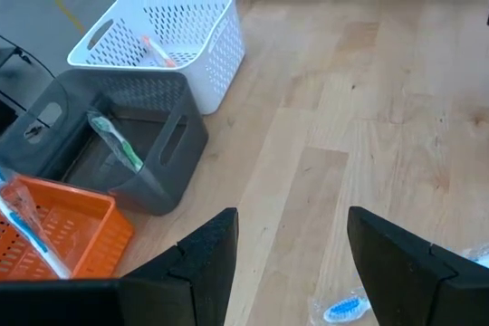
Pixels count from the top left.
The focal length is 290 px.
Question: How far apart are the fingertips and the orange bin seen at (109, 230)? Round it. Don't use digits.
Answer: nine inches

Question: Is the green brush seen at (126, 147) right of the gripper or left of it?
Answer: left

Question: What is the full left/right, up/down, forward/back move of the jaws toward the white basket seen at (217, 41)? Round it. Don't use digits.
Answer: left three inches, then up three inches, then forward eleven inches

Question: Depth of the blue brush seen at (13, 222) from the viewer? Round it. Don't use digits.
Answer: eleven inches

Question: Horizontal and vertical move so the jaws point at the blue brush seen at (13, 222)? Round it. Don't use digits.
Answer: left ten inches, then down four inches

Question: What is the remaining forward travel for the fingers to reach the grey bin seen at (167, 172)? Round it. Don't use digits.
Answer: seven inches

